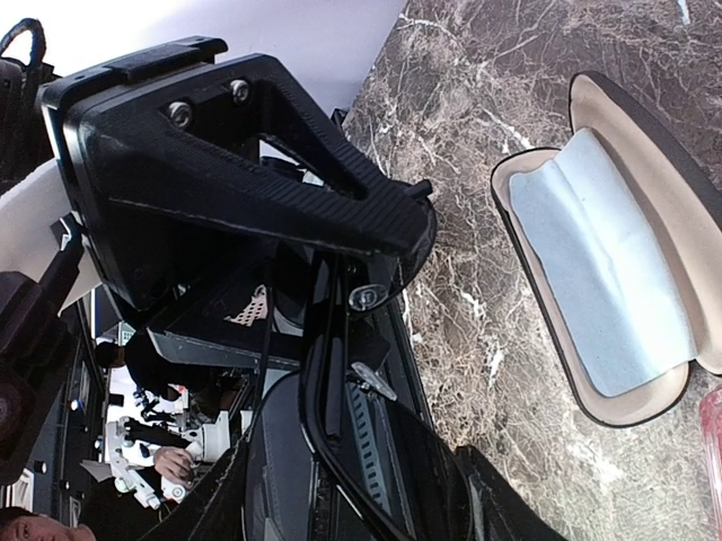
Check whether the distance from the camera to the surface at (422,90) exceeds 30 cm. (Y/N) Y
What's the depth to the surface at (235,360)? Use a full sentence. The surface at (235,360) lies at roughly 11.8 cm from the camera.
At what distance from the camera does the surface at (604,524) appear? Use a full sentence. In camera coordinates, the surface at (604,524) has a depth of 14.5 cm.
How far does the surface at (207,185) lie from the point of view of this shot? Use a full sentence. Looking through the camera, the surface at (207,185) is about 7.6 cm away.
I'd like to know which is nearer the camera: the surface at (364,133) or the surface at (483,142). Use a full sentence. From the camera's viewpoint, the closer of the surface at (364,133) and the surface at (483,142) is the surface at (483,142).
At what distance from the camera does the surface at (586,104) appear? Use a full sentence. The surface at (586,104) appears at a camera distance of 16.8 cm.
